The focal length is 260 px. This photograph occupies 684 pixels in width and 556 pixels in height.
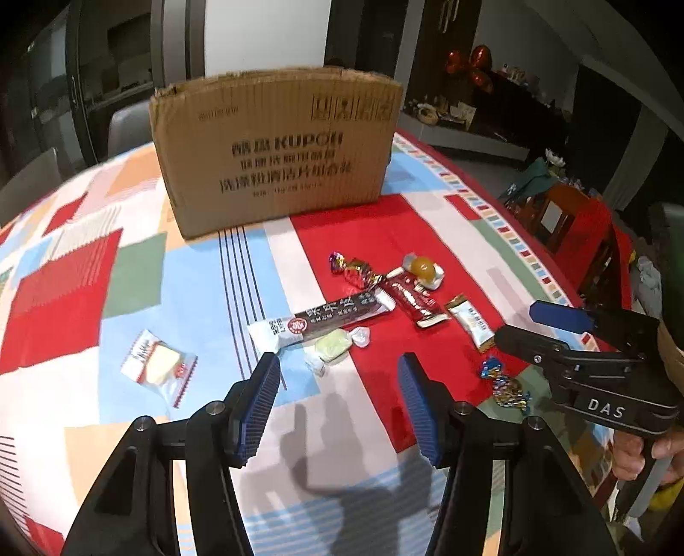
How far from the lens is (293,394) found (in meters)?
0.168

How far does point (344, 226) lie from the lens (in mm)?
279

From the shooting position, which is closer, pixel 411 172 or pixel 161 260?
pixel 161 260

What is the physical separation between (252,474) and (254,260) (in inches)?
7.13

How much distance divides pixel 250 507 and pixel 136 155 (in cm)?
64.3

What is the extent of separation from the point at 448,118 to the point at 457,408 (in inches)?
103.05

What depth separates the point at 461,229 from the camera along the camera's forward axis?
0.307 m

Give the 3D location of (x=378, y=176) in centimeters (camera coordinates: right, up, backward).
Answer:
(4.5, 13.0, -27.6)

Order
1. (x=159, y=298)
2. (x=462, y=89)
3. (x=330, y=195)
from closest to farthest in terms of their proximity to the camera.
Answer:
(x=159, y=298) → (x=330, y=195) → (x=462, y=89)

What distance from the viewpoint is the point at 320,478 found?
13.4cm

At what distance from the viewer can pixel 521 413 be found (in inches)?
6.52

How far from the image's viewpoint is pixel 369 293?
0.684 feet

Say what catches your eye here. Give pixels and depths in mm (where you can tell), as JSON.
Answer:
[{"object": "clear-wrapped biscuit", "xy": [160, 367]}, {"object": "long dark bar", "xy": [325, 322], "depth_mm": 189}, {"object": "cardboard box", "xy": [273, 149], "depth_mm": 205}, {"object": "pale green candy", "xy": [336, 346], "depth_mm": 183}]

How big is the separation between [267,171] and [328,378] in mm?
188

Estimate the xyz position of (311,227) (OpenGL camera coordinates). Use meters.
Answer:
(-0.029, 0.067, -0.273)

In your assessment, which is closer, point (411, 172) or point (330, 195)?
point (330, 195)

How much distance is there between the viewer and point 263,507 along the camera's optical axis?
117 mm

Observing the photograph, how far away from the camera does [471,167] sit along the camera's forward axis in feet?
7.457
